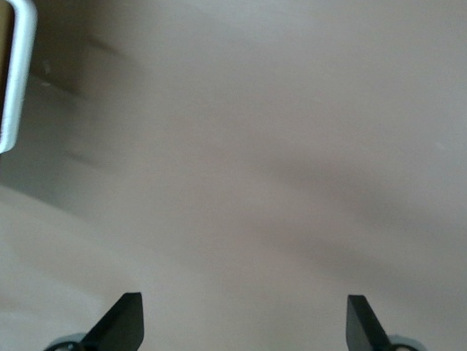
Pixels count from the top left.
Q1. The handle sideways from the fingers: how far in centimeters? Round it. Return JSON. Use signs: + is left.
A1. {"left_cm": 22}

